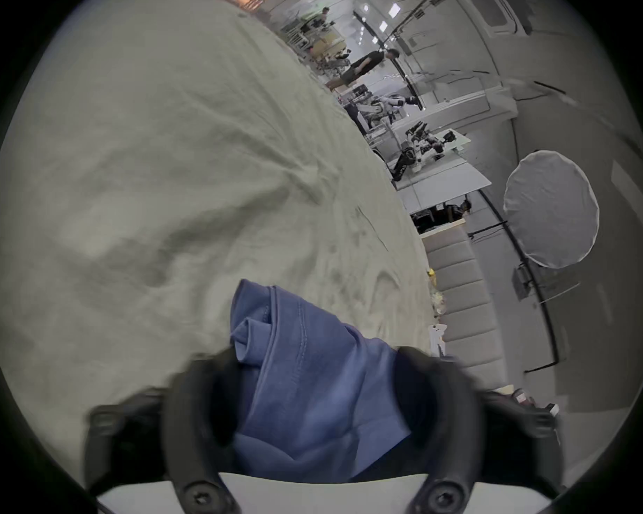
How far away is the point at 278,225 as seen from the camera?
0.502ft

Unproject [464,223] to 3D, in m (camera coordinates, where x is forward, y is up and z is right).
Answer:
(1.215, 0.254, 1.061)

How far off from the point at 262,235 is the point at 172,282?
71mm

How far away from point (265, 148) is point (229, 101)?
0.221 ft

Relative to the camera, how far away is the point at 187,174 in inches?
3.84

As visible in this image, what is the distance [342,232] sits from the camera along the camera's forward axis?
247 mm

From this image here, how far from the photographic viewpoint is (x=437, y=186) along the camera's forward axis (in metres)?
2.85

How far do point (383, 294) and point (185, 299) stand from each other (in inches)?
11.24

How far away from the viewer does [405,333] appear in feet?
1.19

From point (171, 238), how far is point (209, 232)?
0.079ft

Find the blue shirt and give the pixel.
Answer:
(308, 371)

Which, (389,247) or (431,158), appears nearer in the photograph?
(389,247)

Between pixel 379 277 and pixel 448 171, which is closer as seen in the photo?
pixel 379 277

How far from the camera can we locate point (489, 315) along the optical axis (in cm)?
79.7

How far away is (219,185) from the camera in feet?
0.38

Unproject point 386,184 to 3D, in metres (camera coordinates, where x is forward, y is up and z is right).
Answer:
(0.812, 0.322, 0.286)

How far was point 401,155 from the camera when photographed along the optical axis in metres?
2.54

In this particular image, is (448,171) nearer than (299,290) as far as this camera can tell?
No
